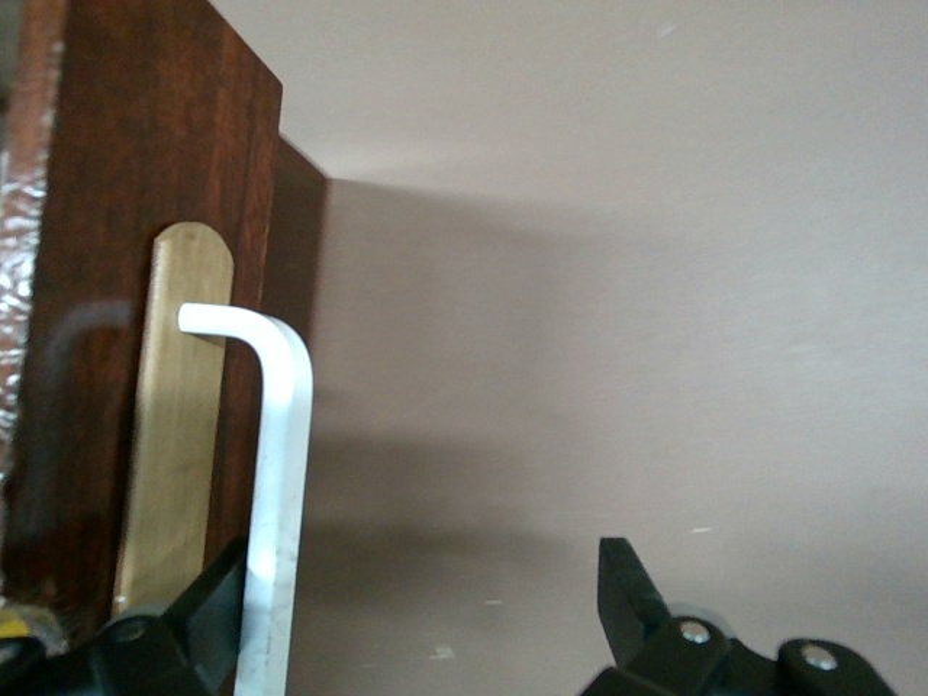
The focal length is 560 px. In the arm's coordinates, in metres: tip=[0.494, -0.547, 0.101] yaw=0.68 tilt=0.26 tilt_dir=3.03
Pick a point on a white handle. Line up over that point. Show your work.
White handle: pixel (276, 341)
Where the gripper would land: (489, 504)
Offset right in the image ≈ -0.031 m
Offset up in the image ≈ 0.064 m
Image right, in the arm's axes = (cos(yaw), sin(yaw)) = (cos(0.68), sin(0.68)) = (0.778, 0.629)
Image up, in the arm's axes = (-sin(yaw), cos(yaw)) = (-0.629, 0.778)
Move = offset right × image right + offset up × image up = -0.031 × (0.778, 0.629) + 0.064 × (-0.629, 0.778) = (-0.064, 0.030) m
Target = tip + move = (0.494, -0.547) + (-0.064, 0.030) = (0.430, -0.517) m
Distance to move = √((-0.064)² + 0.030²) = 0.071 m
Lined up to begin with (within 0.02 m)? 0.071 ≥ 0.02, so no
